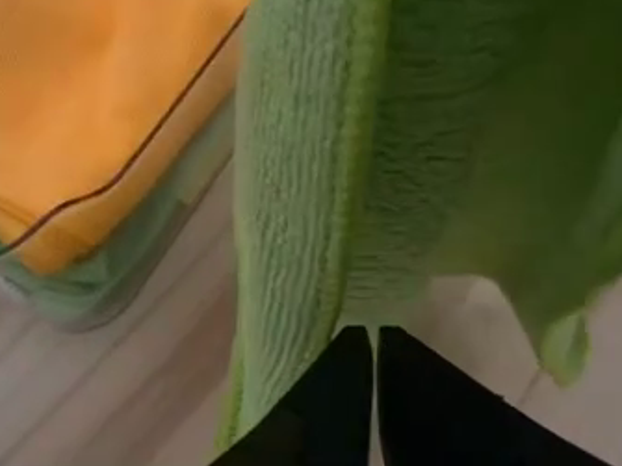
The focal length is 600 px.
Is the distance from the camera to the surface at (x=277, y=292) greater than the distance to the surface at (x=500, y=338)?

Nope.

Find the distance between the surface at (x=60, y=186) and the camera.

Approximately 0.248 metres.

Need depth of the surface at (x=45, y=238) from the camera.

Approximately 0.238 metres.

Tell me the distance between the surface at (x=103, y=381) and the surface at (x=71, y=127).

Approximately 0.116 metres.

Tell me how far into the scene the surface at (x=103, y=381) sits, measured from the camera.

Approximately 0.275 metres.

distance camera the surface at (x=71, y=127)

Approximately 0.268 metres.

